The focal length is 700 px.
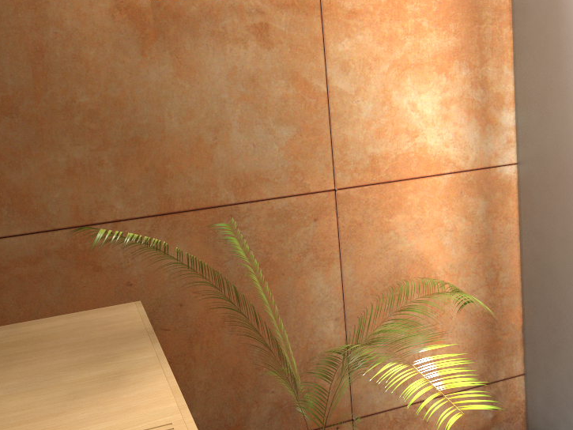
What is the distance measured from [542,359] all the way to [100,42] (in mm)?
2099

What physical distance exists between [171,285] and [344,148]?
0.79 meters

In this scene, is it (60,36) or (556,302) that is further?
(556,302)

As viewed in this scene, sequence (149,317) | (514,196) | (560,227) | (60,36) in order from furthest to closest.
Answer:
(514,196) → (560,227) → (149,317) → (60,36)

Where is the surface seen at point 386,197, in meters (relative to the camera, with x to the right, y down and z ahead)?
(0.38, -0.07, 2.67)

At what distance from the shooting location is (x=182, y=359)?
2.51 metres

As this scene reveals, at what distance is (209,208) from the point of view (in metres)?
2.46

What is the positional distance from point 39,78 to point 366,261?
4.34ft

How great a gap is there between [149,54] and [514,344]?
1.90m

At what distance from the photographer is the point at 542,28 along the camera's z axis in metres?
2.55

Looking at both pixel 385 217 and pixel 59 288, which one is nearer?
pixel 59 288

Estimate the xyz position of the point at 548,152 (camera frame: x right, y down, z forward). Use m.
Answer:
(1.00, -0.24, 2.63)

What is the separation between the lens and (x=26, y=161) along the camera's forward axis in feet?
7.36

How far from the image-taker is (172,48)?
2.33 m

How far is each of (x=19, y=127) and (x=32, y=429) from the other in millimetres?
1024

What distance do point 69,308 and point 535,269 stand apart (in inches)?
70.4

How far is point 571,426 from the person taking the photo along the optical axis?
9.06 feet

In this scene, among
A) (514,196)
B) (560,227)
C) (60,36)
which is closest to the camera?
(60,36)

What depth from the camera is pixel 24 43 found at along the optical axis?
219cm

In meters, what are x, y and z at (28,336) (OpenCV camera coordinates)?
(-0.78, 0.37, 2.18)

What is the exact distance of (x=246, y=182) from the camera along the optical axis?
2484mm

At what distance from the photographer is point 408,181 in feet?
8.81

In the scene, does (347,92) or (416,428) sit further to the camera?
(416,428)
